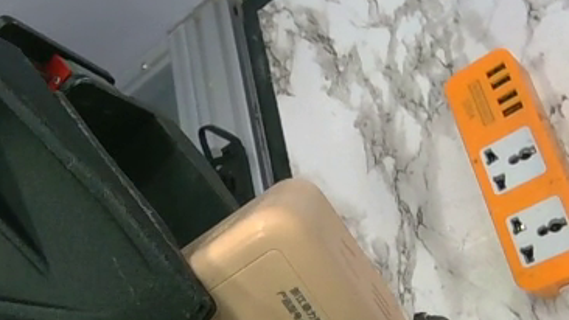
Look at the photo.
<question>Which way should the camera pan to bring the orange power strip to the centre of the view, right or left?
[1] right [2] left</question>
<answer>1</answer>
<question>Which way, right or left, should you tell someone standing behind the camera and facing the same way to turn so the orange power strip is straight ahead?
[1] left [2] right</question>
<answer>2</answer>
